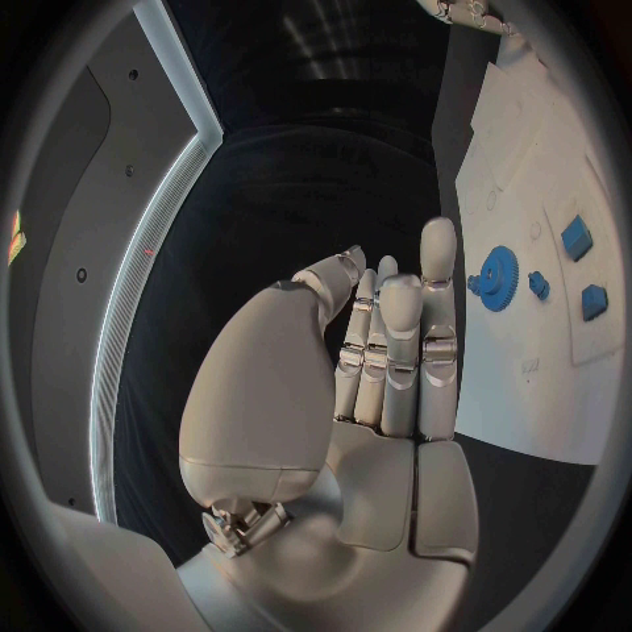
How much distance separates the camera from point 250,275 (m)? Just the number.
0.710
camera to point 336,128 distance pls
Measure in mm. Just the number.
860
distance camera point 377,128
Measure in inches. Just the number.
30.9
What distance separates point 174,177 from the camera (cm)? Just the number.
86.9
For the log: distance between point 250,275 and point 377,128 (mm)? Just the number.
980
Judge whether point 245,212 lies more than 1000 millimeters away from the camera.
no
